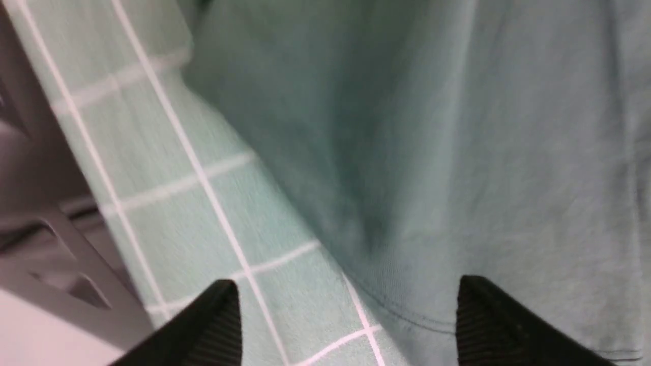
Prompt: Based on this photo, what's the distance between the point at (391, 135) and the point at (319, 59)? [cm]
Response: 4.5

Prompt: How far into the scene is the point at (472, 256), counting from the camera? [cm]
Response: 21.2

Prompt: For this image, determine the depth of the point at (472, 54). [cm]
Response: 19.9

